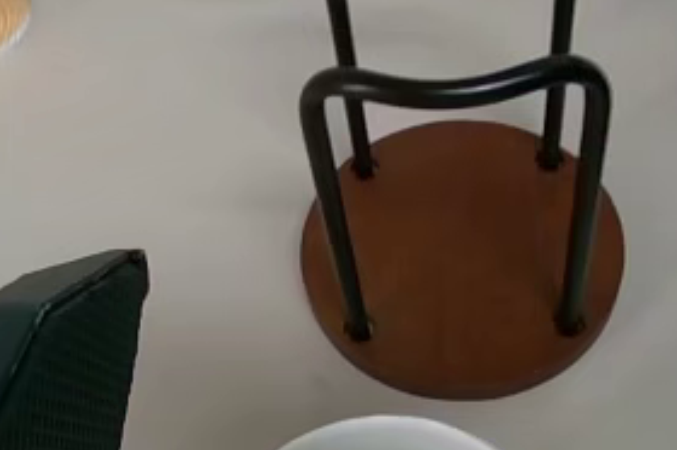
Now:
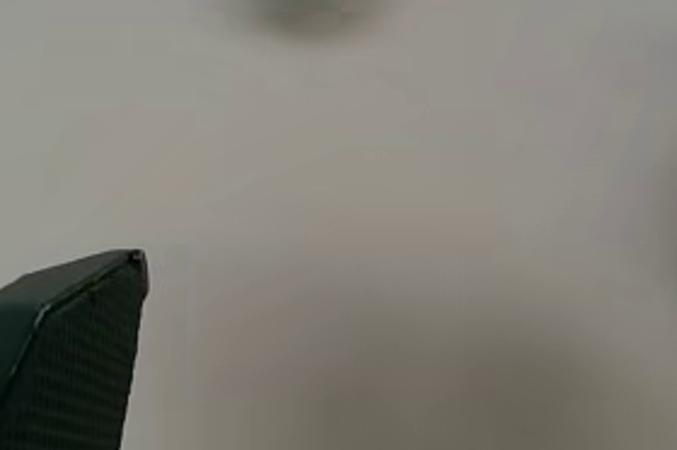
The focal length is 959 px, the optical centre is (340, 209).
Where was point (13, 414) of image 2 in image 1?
on the gripper
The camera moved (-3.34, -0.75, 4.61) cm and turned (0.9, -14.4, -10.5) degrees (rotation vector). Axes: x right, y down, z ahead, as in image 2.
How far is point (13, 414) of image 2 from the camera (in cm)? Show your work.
In image 1: it moves with the camera, so can't triangulate
Depth by eye ≈ 6.8 cm
